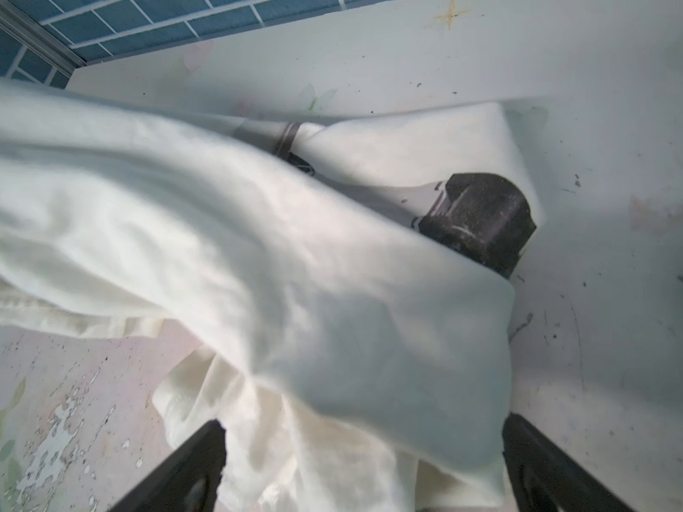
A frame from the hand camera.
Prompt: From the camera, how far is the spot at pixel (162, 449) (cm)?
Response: Approximately 25 centimetres

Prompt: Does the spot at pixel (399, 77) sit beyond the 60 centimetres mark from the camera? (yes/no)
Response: No

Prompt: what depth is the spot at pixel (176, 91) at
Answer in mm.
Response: Approximately 407 millimetres

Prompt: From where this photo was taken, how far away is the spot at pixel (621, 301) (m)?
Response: Approximately 0.16 metres

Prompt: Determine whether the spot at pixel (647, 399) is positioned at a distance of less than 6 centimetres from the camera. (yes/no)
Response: No

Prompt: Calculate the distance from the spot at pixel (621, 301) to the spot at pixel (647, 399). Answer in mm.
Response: Approximately 50 millimetres

